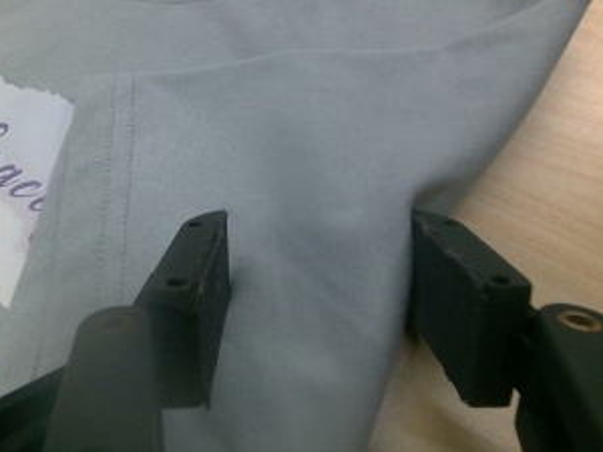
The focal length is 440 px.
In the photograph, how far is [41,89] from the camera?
0.14 m

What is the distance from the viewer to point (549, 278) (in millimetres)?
114

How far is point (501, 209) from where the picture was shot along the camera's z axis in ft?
0.40

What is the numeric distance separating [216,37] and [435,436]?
0.14 metres

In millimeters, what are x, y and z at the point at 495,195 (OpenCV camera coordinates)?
(53, -8, 122)

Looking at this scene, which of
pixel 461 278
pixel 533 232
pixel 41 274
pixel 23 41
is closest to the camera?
pixel 461 278

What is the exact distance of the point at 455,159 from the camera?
10.3cm

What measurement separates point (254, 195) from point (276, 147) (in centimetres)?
1.6

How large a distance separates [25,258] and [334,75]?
0.10 m

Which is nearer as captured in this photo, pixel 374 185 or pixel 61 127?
pixel 374 185

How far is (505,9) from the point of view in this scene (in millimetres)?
151

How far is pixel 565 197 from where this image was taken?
126mm

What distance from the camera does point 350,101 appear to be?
12.0 centimetres

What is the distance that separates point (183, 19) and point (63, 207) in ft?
0.29

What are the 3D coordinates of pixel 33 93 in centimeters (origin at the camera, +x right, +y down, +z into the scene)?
(-9.1, -4.5, 14.2)

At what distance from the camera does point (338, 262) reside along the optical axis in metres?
0.09

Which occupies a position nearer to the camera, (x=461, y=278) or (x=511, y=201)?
(x=461, y=278)

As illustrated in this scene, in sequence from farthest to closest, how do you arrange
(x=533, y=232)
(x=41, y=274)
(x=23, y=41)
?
(x=23, y=41), (x=533, y=232), (x=41, y=274)

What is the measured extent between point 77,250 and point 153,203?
2.0cm

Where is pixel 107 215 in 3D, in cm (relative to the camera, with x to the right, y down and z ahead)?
(-4.6, -0.2, 10.0)

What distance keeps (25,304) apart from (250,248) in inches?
2.10

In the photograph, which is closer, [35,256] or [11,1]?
[35,256]

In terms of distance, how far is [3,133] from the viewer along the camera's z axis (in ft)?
0.44
